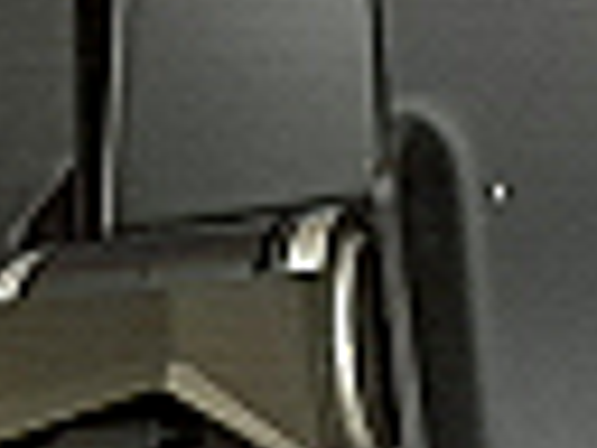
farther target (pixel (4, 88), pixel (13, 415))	Pixel (4, 88)
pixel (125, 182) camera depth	51.8 centimetres
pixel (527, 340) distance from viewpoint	38.2 centimetres
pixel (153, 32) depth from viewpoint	53.9 centimetres
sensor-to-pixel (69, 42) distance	51.9 centimetres
